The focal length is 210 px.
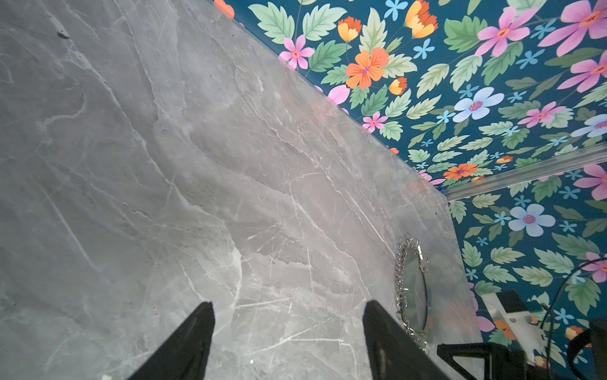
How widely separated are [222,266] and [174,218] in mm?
61

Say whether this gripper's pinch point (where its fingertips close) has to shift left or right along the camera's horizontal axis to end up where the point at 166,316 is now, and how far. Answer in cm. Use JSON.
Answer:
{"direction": "left", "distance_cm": 9.8}

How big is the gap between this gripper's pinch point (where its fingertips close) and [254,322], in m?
0.137

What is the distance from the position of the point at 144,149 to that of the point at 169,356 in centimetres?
18.0

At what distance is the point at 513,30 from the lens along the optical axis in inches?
13.45

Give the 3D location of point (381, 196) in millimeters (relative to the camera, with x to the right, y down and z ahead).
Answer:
(189, 8, 443)

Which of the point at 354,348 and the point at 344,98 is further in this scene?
the point at 344,98

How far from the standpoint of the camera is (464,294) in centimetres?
57.5

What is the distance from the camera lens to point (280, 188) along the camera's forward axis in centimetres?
27.8

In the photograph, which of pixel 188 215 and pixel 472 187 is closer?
pixel 188 215

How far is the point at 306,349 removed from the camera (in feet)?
0.763

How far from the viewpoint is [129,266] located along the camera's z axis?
0.162 meters

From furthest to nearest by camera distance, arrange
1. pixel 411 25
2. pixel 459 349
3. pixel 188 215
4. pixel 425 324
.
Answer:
1. pixel 425 324
2. pixel 411 25
3. pixel 459 349
4. pixel 188 215

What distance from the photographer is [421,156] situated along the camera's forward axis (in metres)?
0.614

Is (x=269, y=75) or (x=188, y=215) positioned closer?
(x=188, y=215)

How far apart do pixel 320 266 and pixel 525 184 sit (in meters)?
0.761

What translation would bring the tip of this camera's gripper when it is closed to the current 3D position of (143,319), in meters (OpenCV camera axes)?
(-0.109, 0.038, 0.064)

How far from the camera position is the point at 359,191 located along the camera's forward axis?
39.5cm

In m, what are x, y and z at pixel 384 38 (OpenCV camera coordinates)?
(0.161, -0.246, 0.362)

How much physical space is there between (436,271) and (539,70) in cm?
41.8

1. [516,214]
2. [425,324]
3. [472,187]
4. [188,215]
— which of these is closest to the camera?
[188,215]

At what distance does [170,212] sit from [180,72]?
152 mm

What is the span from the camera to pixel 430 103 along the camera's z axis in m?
0.464

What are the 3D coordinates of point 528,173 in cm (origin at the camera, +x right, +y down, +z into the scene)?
(69.7, -5.3, 61.9)

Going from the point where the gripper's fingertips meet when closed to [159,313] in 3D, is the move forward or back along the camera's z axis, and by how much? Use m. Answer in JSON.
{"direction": "forward", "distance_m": 0.071}

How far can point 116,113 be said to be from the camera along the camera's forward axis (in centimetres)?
18.7

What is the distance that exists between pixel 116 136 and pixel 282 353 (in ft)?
0.808
